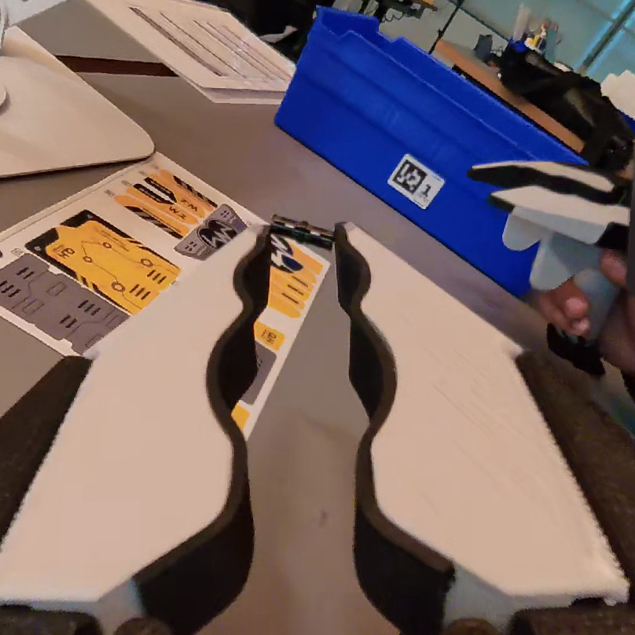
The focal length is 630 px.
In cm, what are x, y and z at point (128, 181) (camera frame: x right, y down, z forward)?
(-10.5, -7.6, 34.4)

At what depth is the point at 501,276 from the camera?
543 mm

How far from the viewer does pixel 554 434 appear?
0.272 feet

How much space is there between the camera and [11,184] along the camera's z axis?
0.284 metres

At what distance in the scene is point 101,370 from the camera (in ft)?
0.301

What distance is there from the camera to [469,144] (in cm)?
50.1

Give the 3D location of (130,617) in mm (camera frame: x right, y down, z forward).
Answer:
(-19, 30, 64)

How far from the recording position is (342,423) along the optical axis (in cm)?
28.5

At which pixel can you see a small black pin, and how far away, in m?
(300, 229), 0.156 m

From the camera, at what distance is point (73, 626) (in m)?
0.061

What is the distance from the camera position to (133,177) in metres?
0.349
